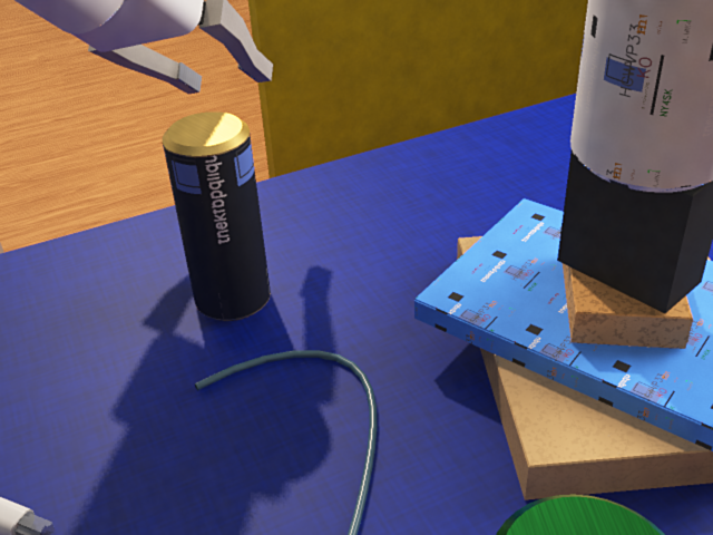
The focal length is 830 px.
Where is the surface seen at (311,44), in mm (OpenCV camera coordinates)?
(-93, -459, 1713)

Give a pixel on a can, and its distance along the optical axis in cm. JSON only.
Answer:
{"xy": [218, 213], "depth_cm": 51.1}

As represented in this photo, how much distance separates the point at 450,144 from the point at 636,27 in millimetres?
389

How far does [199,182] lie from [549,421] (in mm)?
243

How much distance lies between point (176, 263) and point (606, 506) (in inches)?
16.13

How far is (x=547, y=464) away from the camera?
0.425 metres

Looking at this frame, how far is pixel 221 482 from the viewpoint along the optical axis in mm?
458

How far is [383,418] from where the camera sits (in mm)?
491

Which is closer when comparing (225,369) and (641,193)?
(641,193)

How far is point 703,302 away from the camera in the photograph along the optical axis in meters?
0.498

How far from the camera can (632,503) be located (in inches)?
17.18

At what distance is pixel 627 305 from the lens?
1.517 ft

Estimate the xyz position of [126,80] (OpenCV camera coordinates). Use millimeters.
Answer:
(-683, -554, 2477)

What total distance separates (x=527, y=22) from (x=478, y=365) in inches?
61.96

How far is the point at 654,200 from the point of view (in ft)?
1.401

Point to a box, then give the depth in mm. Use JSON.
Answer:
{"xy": [636, 236], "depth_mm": 446}

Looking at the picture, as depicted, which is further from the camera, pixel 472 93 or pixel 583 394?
pixel 472 93

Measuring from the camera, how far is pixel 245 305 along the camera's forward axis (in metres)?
0.559

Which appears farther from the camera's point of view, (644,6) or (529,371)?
(529,371)
